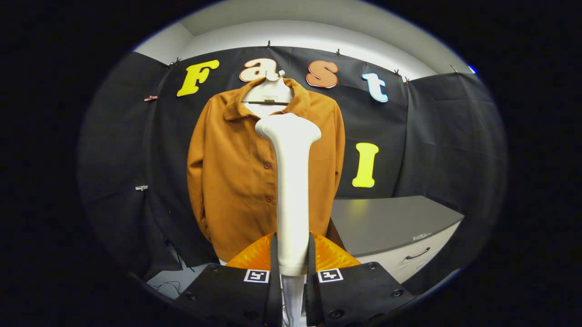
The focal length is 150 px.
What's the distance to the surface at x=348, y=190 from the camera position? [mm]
About 876 mm

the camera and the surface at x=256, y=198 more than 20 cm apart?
Yep

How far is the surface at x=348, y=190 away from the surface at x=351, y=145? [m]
About 0.317 m

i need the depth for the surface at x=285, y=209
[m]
About 0.121 m

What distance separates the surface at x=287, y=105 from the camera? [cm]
About 35.3 cm

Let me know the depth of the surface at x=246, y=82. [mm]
About 707 mm

